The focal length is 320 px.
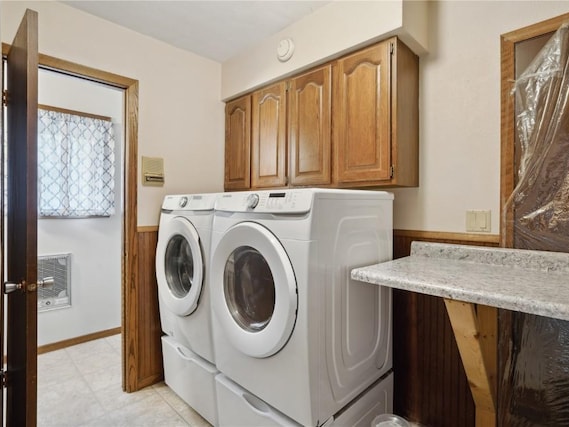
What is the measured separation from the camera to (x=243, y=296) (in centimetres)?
156

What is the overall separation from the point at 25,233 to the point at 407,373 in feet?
6.17

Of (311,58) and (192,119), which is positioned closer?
(311,58)

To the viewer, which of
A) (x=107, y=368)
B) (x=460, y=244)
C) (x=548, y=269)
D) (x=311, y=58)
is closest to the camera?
(x=548, y=269)

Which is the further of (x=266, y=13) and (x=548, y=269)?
(x=266, y=13)

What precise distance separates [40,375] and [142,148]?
1.77 metres

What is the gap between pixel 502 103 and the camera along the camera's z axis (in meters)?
1.44

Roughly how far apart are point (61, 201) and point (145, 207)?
979mm

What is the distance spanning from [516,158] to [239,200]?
1294mm

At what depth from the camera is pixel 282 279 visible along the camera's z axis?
1.26m

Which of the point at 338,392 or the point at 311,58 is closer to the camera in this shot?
the point at 338,392

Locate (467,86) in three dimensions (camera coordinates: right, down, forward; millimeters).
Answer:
(922, -639, 1561)

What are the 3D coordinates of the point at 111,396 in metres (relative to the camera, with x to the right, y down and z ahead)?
(-1.10, 1.17, 2.07)

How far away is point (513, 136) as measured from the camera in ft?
4.65

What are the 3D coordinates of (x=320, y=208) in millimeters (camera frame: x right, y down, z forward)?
(142, -20, 1232)

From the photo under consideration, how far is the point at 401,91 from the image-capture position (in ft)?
5.25

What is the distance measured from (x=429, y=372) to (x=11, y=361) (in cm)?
192

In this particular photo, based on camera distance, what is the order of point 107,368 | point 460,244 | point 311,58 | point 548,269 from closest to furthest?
point 548,269, point 460,244, point 311,58, point 107,368

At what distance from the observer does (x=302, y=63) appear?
197 cm

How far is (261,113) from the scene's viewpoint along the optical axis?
91.0 inches

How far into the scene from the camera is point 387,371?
166 centimetres

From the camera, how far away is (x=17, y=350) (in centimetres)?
120

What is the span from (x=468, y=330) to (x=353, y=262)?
496mm
